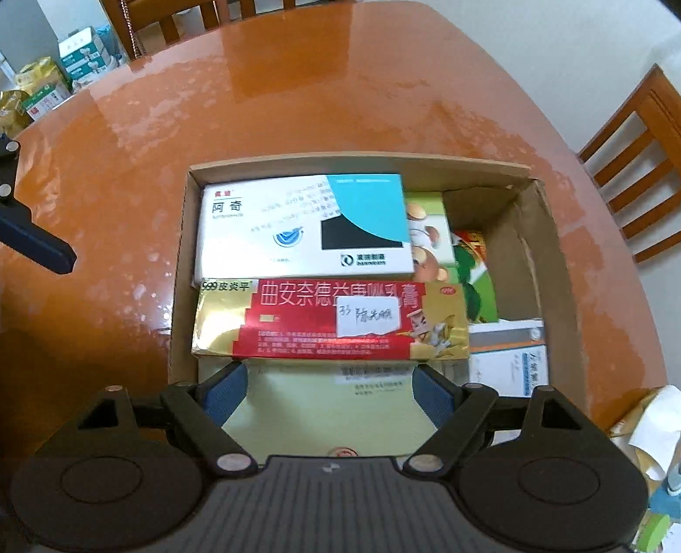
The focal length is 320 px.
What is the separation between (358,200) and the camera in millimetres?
164

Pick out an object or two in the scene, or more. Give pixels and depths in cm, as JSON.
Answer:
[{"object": "table", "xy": [299, 89], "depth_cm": 31.0}]

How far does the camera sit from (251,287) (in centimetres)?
14.7

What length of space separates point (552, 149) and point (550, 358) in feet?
0.941

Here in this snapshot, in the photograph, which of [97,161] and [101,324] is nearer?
[101,324]

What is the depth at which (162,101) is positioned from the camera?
11.81 inches

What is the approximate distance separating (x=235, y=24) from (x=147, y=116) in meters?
0.209

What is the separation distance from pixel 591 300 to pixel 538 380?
17.3 centimetres

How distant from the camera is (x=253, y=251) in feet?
0.508

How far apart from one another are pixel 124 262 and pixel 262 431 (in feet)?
0.656

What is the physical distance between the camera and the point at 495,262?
228mm

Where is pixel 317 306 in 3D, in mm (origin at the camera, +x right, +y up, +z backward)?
(-10, -13, -144)

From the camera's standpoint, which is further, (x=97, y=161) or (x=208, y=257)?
(x=97, y=161)

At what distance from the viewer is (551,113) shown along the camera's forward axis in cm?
75.9

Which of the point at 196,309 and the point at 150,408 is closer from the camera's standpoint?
the point at 150,408

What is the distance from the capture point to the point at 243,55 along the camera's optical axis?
328mm

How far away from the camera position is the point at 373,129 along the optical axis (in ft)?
0.973

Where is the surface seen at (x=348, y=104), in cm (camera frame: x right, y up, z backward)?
(0.9, 17.9, -30.6)
